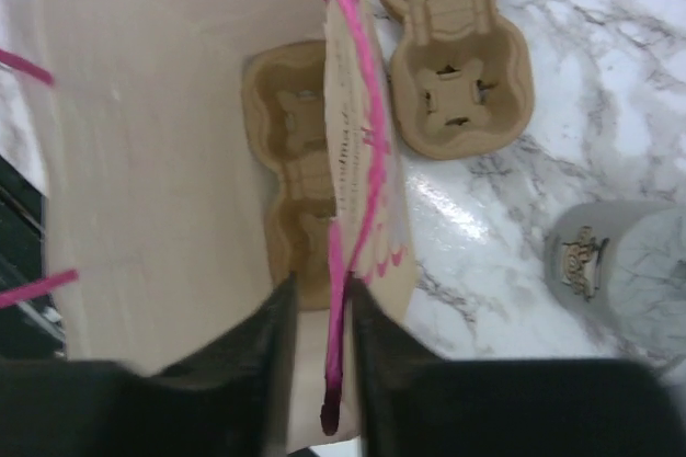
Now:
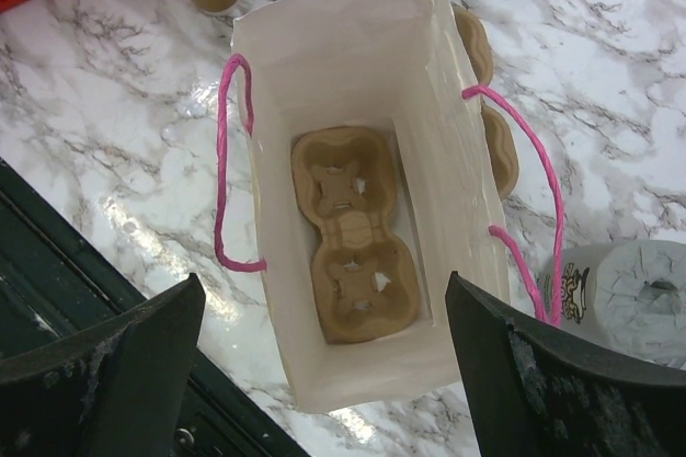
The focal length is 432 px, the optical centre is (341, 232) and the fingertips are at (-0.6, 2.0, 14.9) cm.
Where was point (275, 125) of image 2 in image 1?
[199, 49]
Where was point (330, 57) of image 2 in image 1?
out of view
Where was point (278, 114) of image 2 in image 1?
[201, 33]
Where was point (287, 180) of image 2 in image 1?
[223, 121]
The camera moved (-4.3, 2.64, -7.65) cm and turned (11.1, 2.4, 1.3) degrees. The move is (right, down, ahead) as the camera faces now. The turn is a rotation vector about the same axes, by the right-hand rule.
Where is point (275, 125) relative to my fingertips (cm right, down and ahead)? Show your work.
In image 1: (199, 49)
Lens distortion: small
Corrected for the turn = (199, 49) rotated by (-11.1, -2.4, -1.3) degrees = (185, 143)
Parallax in x = 185 - 275 = -90 px
Pixels from centre = 185 - 341 = -156 px
Depth = (focal length * move right - pixels from centre * move ahead) / parallax = (432 * (-4.3) - (-156) * (-7.65)) / (-90) = (-1857.6 - 1193.4) / (-90) = -3051 / (-90) = 33.9 cm
Right of the camera = (x - centre x) * depth / focal length = (275 - 341) * 33.9 / 432 = -5.2 cm
Down from the camera = (y - centre y) * depth / focal length = (125 - 232) * 33.9 / 432 = -8.4 cm
From the fingertips = (right, down, depth) - fingertips = (-5.2, -8.4, 33.9) - (-0.6, 2.0, 14.9) = (-4.6, -10.4, 19.0) cm
Would closing now pinch that exact spot? no
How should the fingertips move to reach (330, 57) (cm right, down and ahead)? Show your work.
In image 1: out of view, so can't triangulate
Depth: about 29.8 cm
Right of the camera = (x - centre x) * depth / focal length = (330 - 341) * 29.8 / 432 = -0.8 cm
Down from the camera = (y - centre y) * depth / focal length = (57 - 232) * 29.8 / 432 = -12.1 cm
From the fingertips = (right, down, depth) - fingertips = (-0.8, -12.1, 29.8) - (-0.6, 2.0, 14.9) = (-0.2, -14.1, 14.9) cm
Would closing now pinch that exact spot? no
